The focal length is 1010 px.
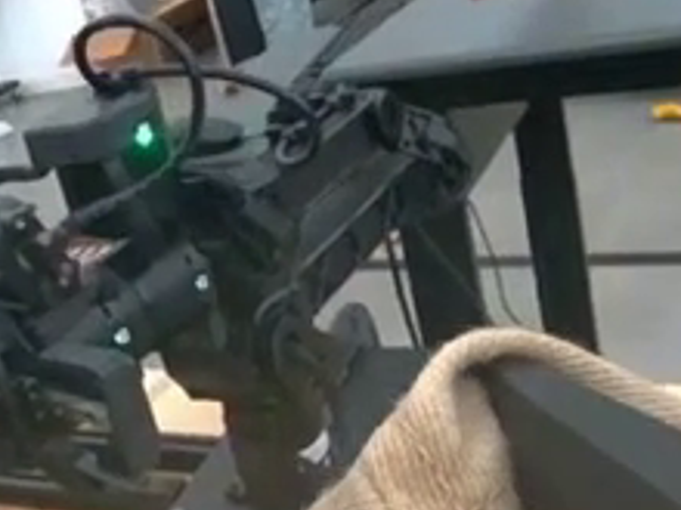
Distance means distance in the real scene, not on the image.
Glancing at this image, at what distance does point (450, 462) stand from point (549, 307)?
62.42 inches

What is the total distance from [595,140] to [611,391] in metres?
3.530

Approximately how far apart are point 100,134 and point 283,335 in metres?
0.162

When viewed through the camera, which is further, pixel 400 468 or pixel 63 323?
pixel 63 323

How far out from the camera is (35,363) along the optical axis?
1.380 ft

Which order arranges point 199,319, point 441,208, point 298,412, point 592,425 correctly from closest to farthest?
point 592,425 < point 199,319 < point 298,412 < point 441,208

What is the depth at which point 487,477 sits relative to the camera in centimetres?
9.8

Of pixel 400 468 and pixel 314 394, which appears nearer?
pixel 400 468

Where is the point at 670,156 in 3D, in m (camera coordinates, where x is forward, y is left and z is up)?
(3.294, -0.972, 0.305)

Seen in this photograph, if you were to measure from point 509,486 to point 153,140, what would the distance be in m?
0.396

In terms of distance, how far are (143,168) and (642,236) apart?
98.73 inches

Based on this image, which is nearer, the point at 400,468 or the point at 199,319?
the point at 400,468

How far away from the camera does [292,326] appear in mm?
561

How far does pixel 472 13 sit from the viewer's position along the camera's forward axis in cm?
115.6

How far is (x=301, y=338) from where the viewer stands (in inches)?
22.46

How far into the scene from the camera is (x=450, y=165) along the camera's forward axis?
762mm

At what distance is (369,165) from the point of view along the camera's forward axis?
692 mm

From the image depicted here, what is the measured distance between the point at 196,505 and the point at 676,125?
3.178 metres

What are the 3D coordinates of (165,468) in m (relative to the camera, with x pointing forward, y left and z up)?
(0.671, 0.119, -0.144)

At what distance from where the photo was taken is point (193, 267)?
50.7 cm

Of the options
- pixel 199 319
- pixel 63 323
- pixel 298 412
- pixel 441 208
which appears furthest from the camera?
pixel 441 208

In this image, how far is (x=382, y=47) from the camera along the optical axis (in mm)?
1106

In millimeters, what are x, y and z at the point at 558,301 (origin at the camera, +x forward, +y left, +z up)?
(1638, -322, -70)
